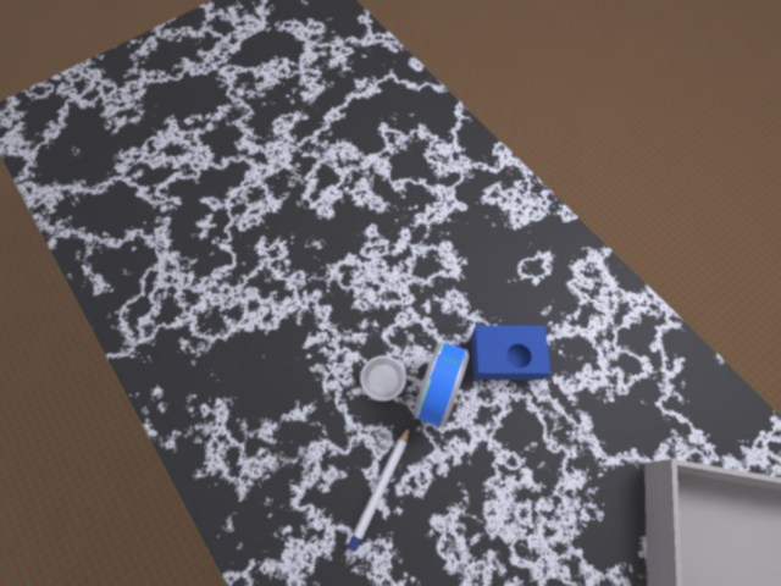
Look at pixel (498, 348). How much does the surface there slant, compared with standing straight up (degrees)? 90
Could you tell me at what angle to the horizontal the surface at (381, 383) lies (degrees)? 0
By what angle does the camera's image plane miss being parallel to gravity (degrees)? 68
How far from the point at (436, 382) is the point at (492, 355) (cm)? 9.3
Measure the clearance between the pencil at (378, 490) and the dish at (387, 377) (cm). 3.5
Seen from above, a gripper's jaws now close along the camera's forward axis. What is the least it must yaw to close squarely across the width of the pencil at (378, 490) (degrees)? 63
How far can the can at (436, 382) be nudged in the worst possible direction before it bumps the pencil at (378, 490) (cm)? 1.9
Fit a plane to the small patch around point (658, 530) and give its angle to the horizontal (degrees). 90
